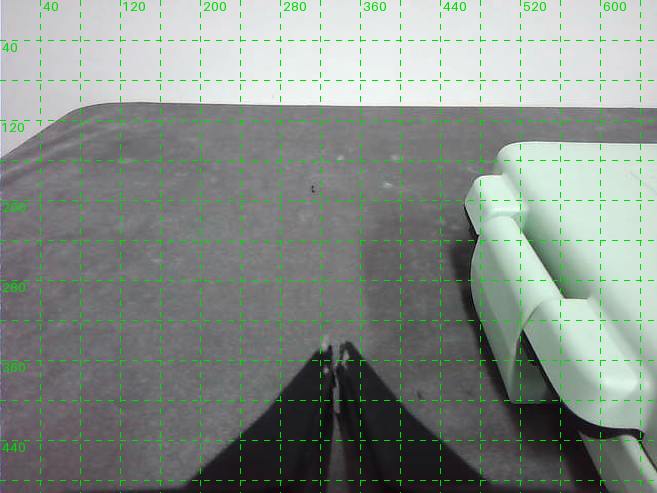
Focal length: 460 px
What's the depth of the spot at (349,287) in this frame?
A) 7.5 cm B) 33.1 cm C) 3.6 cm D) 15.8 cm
B) 33.1 cm
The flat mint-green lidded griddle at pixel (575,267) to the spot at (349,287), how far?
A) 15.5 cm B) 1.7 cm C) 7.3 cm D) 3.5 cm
A) 15.5 cm
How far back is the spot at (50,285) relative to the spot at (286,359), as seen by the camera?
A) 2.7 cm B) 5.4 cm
B) 5.4 cm
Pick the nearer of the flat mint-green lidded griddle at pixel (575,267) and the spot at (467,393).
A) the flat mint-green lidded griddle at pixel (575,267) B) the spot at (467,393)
A) the flat mint-green lidded griddle at pixel (575,267)
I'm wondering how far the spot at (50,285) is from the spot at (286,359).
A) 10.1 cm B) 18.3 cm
B) 18.3 cm
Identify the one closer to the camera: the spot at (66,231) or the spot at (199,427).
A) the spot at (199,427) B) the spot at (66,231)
A) the spot at (199,427)
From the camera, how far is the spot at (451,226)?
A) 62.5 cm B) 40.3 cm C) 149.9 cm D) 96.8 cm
B) 40.3 cm
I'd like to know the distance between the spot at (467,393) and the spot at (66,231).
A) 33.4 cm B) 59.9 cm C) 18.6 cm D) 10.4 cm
A) 33.4 cm
